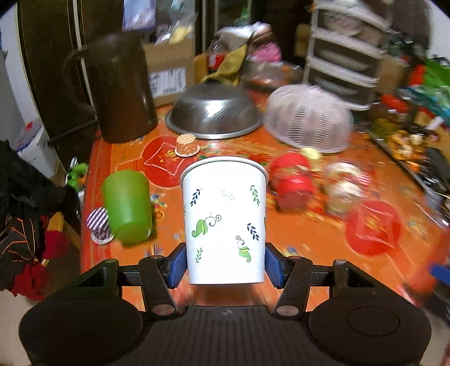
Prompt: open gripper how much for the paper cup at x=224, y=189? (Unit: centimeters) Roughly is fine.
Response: It's about 5cm across.

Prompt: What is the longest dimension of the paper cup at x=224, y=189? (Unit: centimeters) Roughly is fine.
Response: I make the paper cup at x=224, y=189 about 8cm.

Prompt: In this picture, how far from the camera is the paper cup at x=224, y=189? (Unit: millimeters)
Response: The camera is 127mm from the paper cup at x=224, y=189.

